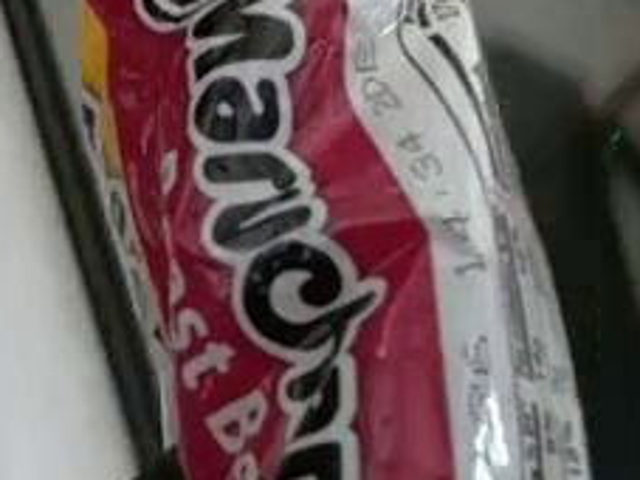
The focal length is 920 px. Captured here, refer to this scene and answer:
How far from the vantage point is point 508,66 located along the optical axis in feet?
8.52

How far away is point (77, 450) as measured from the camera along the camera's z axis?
479 mm

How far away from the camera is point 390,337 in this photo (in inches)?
2.70

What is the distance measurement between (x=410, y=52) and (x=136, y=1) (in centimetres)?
2.9

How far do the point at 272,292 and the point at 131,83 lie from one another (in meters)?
0.03

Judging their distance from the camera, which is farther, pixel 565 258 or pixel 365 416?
pixel 565 258

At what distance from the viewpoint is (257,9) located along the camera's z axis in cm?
8.3

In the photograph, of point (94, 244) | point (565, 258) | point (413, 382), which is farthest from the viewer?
point (565, 258)

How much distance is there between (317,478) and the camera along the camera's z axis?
0.07m

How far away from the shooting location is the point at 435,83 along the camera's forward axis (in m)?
0.08

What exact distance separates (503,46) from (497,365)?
104.97 inches

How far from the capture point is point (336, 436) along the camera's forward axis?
0.221ft

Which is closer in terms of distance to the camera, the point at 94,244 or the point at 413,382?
the point at 413,382

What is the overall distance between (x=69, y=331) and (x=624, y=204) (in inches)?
89.23

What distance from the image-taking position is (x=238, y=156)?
7.9 cm

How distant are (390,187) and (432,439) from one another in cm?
2.0

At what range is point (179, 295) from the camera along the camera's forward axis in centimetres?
7.7

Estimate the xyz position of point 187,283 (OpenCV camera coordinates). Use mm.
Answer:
(-11, 4, 77)

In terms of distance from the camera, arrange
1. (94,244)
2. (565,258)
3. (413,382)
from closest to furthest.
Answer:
(413,382)
(94,244)
(565,258)

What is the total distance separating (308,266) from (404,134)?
0.043 feet

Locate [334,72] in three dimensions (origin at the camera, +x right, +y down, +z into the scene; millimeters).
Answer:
(1, -14, 78)

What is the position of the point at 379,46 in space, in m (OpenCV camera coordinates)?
(0.005, -0.016, 0.079)
